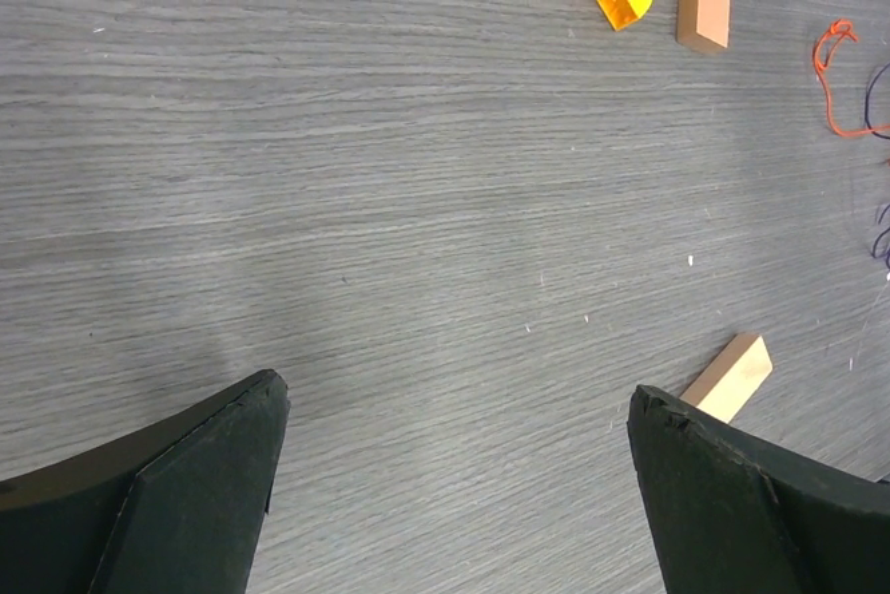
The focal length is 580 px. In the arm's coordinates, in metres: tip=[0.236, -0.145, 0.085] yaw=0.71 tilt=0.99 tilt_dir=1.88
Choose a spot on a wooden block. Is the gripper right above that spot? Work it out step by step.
Wooden block: pixel (736, 371)
Going straight down, the gripper lands at: (353, 373)
Offset right in the image ≈ 0.212 m
Offset up in the image ≈ -0.006 m
Image right, in the arm's axes = (cos(yaw), sin(yaw)) = (cos(0.71), sin(0.71)) = (0.758, 0.652)
Image up, in the arm's axes = (-sin(yaw), cos(yaw)) = (-0.652, 0.758)
Move = offset right × image right + offset up × image up = 0.212 × (0.758, 0.652) + (-0.006) × (-0.652, 0.758) = (0.165, 0.134) m
Target = tip + move = (0.236, -0.145) + (0.165, 0.134) = (0.401, -0.011) m
Length of the move = √(0.165² + 0.134²) = 0.213 m
Lined up (within 0.02 m)? 0.213 ≥ 0.02, so no
